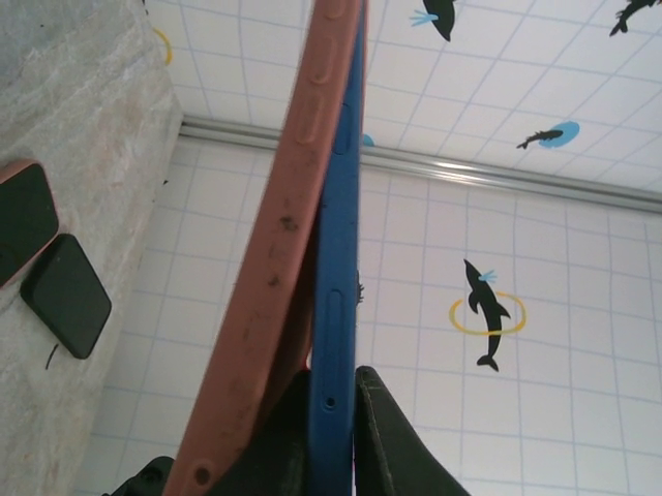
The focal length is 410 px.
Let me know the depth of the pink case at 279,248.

0.073 m

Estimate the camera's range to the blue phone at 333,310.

0.074 m

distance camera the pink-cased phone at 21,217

0.309 m

